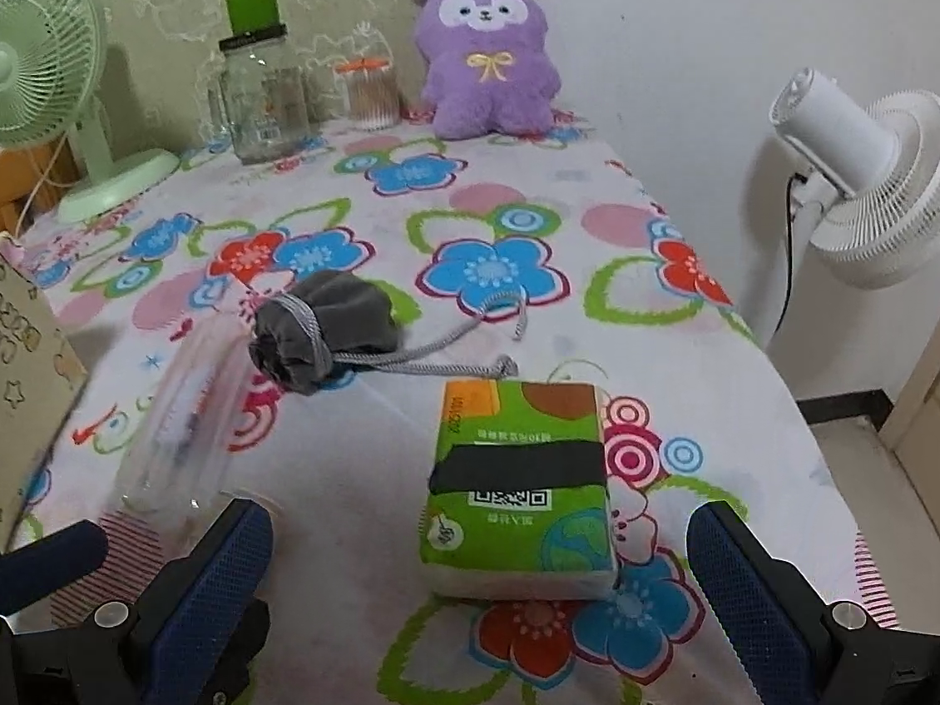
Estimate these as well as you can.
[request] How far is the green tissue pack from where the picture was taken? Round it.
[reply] 5 in
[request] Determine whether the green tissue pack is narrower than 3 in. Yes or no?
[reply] yes
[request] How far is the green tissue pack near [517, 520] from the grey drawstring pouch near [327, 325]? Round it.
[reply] 4 in
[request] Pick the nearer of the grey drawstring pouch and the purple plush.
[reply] the grey drawstring pouch
